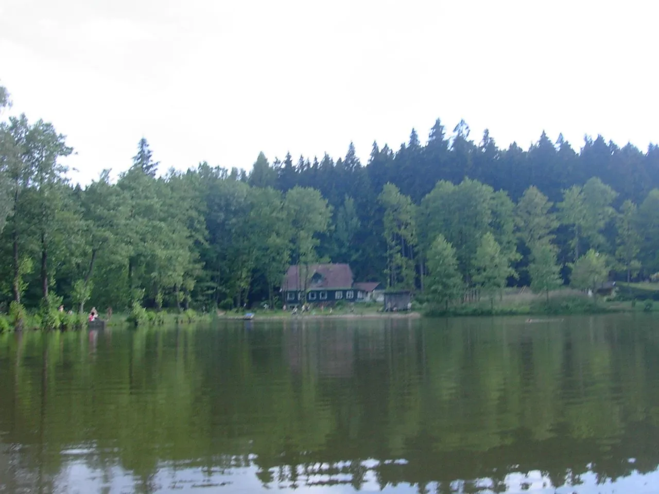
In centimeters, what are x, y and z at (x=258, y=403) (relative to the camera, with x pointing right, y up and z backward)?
(-137, -303, -1250)

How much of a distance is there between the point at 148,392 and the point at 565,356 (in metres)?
13.2

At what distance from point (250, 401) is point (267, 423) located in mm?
2133

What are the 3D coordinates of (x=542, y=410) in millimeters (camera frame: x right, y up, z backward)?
(3789, -2911, -11500)

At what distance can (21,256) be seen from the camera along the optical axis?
44219 millimetres

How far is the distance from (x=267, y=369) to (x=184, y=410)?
657 centimetres

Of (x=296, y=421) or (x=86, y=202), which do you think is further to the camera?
(x=86, y=202)

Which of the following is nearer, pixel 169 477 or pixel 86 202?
pixel 169 477

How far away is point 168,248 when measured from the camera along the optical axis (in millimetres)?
59438

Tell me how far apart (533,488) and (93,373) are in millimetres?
13307

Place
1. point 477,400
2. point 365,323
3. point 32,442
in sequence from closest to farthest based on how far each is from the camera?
point 32,442 → point 477,400 → point 365,323

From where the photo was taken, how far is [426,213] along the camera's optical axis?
256 ft

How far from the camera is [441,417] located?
35.9 feet

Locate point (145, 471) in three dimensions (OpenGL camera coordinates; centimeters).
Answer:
(-227, -278, -800)

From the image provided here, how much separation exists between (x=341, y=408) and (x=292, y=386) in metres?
3.05

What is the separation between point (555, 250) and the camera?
68875mm

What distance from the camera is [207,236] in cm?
7550

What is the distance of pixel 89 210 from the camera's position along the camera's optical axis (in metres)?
49.8

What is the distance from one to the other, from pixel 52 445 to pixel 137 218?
1850 inches

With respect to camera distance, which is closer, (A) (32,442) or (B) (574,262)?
(A) (32,442)

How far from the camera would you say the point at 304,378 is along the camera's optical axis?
16.2 m

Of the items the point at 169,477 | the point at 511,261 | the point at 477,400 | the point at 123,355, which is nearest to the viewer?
the point at 169,477

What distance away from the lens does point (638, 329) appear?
112 ft
